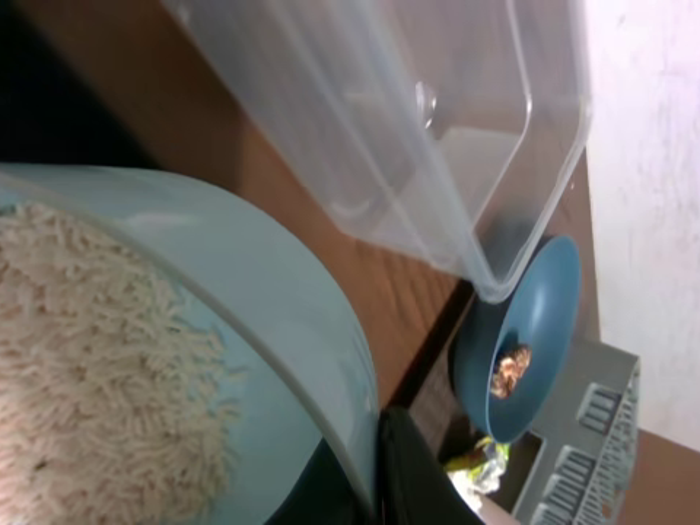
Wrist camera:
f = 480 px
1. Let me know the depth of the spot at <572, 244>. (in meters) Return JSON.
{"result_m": 0.424}
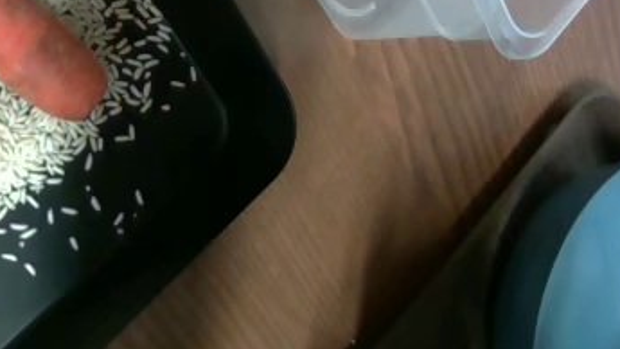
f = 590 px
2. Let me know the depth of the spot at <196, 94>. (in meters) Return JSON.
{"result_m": 0.255}
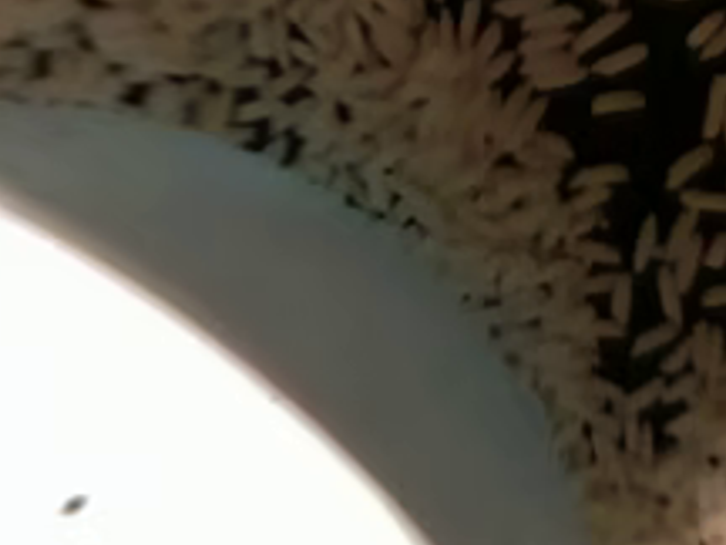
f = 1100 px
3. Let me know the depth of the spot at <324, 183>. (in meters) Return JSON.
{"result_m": 0.125}
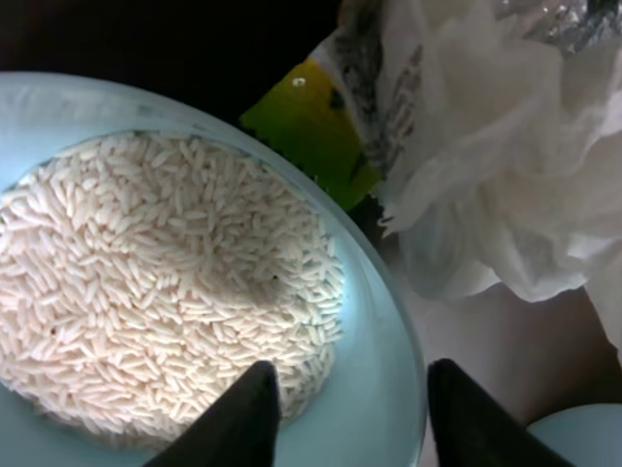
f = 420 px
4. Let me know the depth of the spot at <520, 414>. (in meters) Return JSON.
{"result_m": 0.132}
